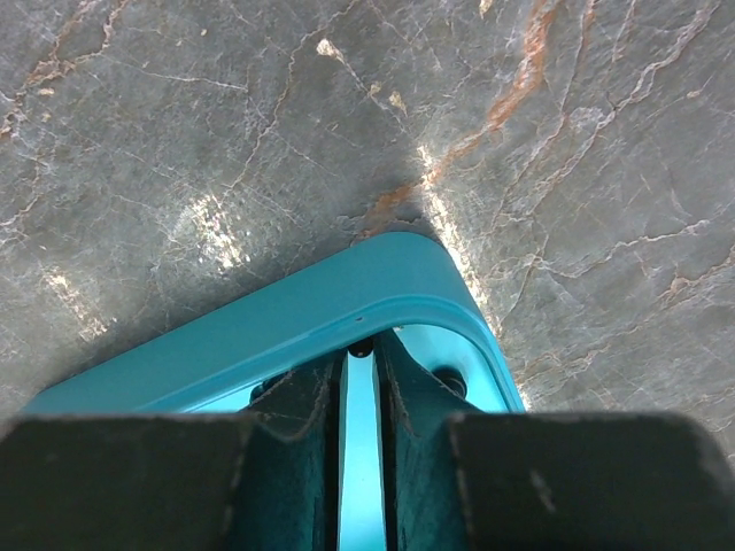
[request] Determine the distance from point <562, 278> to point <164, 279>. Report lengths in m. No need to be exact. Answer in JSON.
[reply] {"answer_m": 0.14}
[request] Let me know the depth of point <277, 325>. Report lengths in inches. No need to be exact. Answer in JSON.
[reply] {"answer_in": 5}
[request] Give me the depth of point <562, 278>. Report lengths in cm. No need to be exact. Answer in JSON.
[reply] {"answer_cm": 16}
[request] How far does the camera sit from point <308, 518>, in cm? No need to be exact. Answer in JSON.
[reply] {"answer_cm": 6}
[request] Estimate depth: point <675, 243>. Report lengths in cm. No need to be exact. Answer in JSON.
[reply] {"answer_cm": 15}
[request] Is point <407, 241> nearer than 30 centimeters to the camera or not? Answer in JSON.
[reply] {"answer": true}
